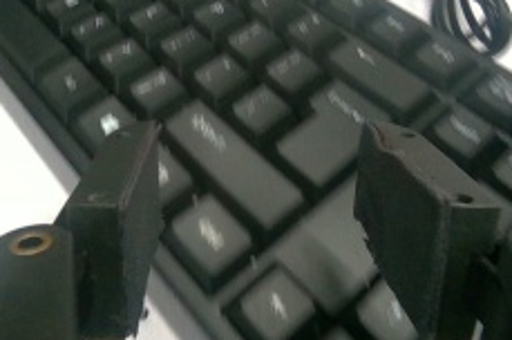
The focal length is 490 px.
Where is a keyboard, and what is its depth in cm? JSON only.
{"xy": [141, 12], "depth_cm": 17.8}
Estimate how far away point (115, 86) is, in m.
0.16
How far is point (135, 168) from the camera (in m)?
0.08
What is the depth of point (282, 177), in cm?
13.5
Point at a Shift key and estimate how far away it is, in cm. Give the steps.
Position in the image: (224, 159)
Opposite edges: (213, 186), (249, 146)
Span in the image = √((249 - 213)² + (186 - 146)²) = 54 px
Physical span ≈ 1.6 cm
Distance = focal length × physical span / span in the image = 490 × 1.6 / 54 = 14.5 cm
